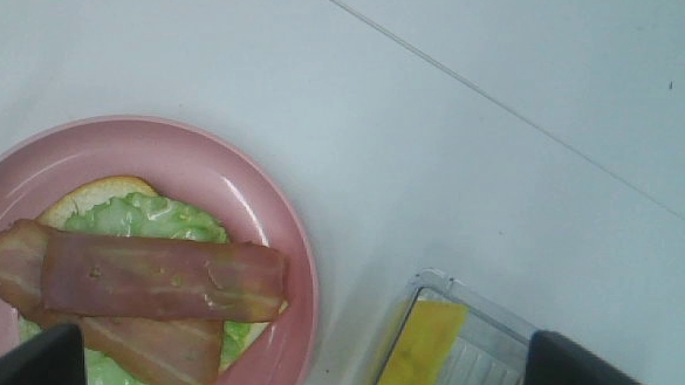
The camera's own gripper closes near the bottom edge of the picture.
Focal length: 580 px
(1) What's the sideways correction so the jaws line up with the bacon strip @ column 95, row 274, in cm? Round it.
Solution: Estimate: 11 cm left.
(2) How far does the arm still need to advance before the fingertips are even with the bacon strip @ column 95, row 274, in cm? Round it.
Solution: The bacon strip @ column 95, row 274: 17 cm.
